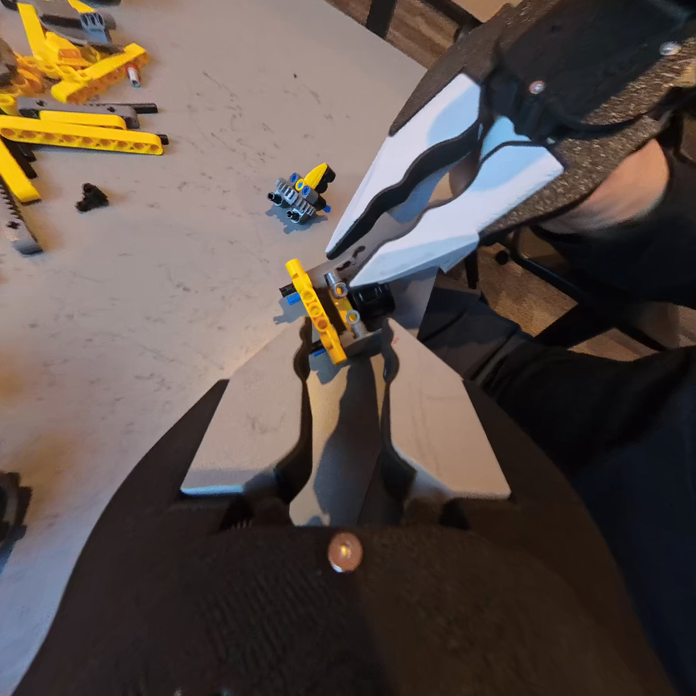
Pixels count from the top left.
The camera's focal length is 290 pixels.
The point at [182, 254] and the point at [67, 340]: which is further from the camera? point at [182, 254]
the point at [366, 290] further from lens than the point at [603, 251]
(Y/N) N
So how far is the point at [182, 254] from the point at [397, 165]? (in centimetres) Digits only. 12.5
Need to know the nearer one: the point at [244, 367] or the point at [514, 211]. point at [244, 367]
